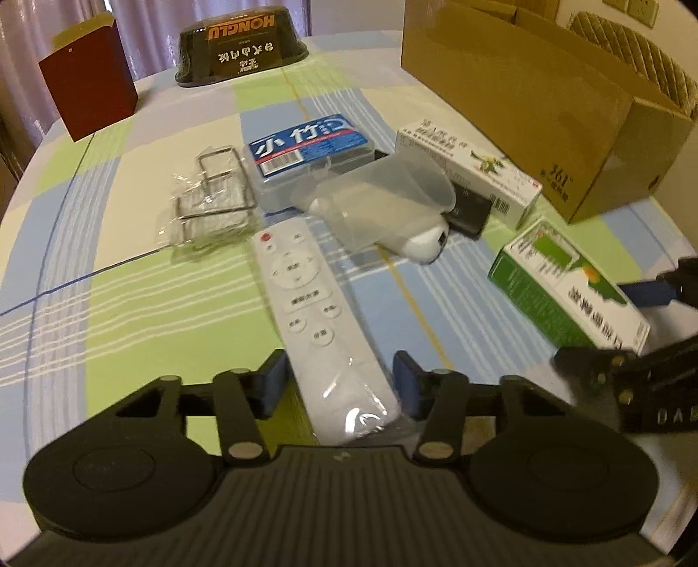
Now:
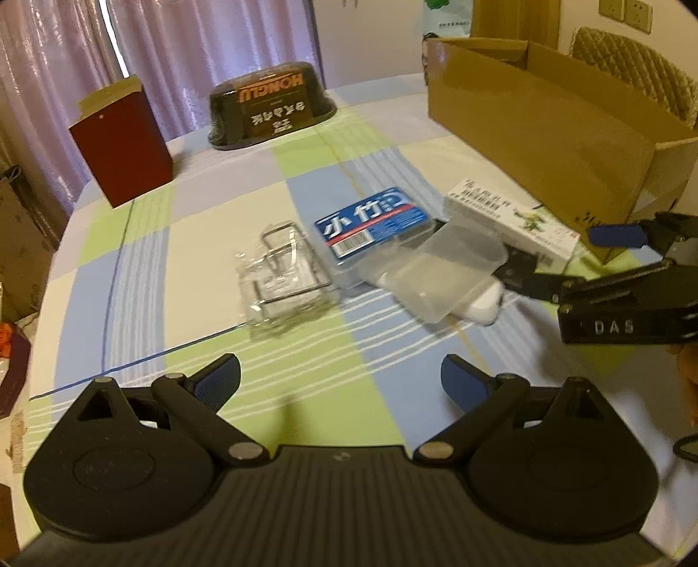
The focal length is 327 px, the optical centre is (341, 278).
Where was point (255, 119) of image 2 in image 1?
[222, 57]
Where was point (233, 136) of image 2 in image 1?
[198, 74]
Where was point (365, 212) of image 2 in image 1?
[301, 134]
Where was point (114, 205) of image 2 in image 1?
[75, 139]
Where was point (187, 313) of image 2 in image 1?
[119, 236]
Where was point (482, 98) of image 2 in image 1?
[453, 46]
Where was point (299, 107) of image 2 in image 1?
[268, 48]
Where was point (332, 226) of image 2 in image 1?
[265, 146]
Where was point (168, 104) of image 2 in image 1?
[151, 51]
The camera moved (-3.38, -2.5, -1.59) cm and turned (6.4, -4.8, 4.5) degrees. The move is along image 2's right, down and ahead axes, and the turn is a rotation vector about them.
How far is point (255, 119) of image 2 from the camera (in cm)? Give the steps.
Same point in image 1: (222, 57)
Lens distortion: too large to triangulate
Depth ≈ 41.2 cm
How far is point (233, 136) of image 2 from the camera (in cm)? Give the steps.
Same point in image 1: (198, 74)
Lens distortion: too large to triangulate
Depth ≈ 41.8 cm
